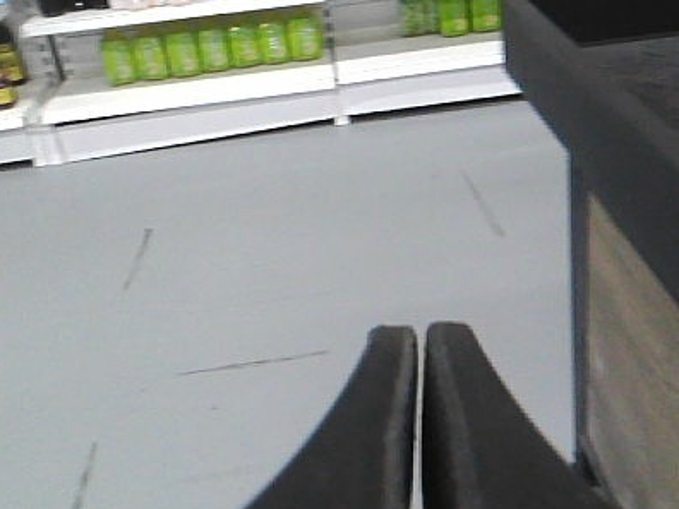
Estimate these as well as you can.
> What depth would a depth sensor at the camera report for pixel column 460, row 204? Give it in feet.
7.0
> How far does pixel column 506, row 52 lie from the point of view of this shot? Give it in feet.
3.3
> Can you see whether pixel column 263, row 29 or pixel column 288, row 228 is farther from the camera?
pixel column 263, row 29
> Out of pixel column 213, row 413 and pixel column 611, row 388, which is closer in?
pixel column 611, row 388
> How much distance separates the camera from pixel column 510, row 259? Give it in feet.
6.2
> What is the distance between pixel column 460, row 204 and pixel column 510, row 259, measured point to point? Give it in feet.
1.0
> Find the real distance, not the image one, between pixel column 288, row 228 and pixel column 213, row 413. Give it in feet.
2.2
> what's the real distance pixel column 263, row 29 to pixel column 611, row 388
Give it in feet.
6.5
